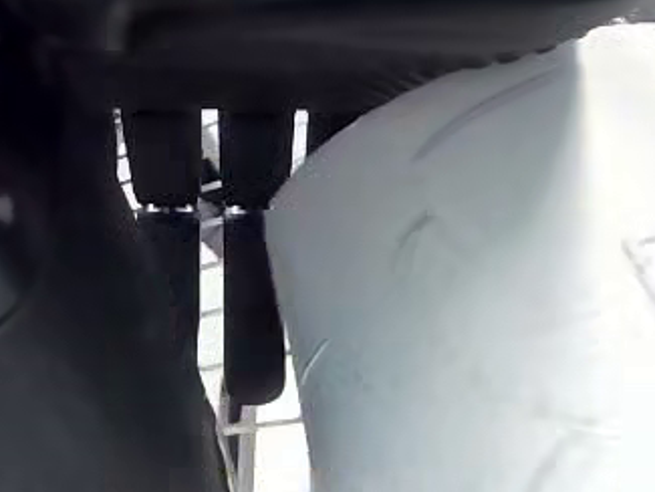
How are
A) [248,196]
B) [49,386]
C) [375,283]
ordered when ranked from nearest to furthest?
[49,386], [375,283], [248,196]

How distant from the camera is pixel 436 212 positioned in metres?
0.081

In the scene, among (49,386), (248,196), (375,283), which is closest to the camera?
(49,386)

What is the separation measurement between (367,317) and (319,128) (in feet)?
0.103

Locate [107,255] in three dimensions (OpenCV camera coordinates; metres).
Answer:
(-0.023, 0.001, 0.062)

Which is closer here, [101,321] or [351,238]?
[101,321]

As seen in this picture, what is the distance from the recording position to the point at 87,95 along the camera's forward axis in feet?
0.200

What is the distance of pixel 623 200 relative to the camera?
76 mm

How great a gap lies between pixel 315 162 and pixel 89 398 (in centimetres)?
4.7

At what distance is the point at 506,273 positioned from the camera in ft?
0.252

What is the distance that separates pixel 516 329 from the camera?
0.246ft

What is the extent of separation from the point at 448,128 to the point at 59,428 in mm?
60

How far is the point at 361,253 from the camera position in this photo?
0.278 ft

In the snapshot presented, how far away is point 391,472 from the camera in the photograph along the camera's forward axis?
77mm

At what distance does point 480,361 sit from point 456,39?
3.7cm

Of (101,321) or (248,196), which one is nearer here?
(101,321)

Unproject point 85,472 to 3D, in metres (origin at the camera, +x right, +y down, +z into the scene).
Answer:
(-0.027, 0.025, 0.066)

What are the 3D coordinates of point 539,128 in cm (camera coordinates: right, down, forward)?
(2.6, -1.5, 7.9)

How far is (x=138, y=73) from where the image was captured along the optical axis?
7.5 cm

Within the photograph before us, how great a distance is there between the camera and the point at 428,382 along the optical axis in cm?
7.7

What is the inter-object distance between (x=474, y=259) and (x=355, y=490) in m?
0.032

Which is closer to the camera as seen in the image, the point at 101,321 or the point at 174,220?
the point at 101,321
